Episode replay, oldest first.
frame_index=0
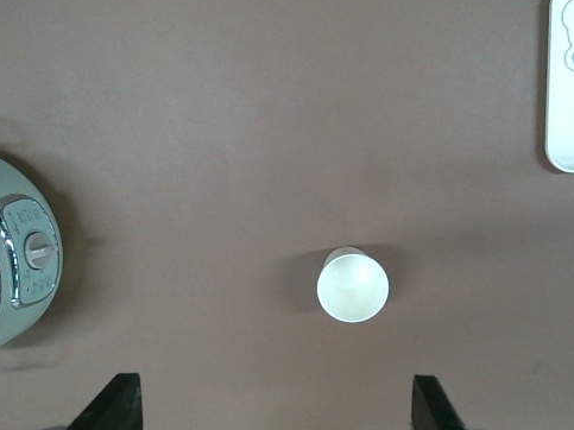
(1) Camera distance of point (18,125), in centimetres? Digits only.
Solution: 57
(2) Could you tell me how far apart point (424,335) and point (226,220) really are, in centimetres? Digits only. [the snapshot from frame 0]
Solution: 29
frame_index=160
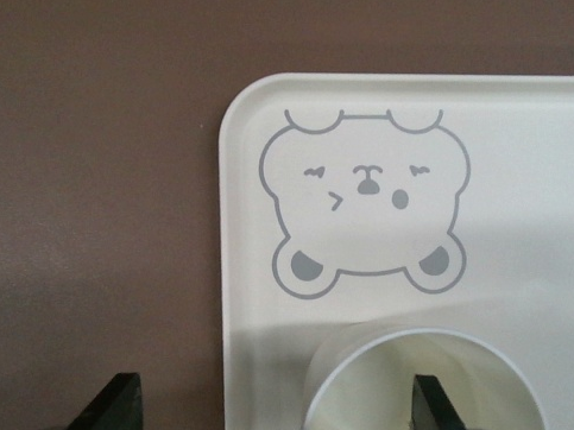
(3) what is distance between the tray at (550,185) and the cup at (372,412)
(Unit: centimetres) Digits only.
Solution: 14
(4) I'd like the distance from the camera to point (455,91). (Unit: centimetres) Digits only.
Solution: 23
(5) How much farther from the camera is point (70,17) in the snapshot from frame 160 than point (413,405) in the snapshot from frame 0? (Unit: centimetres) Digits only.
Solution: 8
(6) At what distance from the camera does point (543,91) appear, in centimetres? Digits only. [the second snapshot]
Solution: 23
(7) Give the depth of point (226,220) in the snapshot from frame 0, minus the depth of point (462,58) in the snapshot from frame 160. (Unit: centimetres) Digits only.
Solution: 34
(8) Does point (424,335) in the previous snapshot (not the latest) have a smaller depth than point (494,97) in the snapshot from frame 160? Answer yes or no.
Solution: no
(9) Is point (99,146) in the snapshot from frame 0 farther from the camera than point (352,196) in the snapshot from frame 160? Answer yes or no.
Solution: yes
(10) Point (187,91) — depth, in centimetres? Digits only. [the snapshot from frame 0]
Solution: 55
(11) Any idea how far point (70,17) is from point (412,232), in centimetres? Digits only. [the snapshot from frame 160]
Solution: 19
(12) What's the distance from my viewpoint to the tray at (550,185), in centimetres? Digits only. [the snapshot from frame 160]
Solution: 23
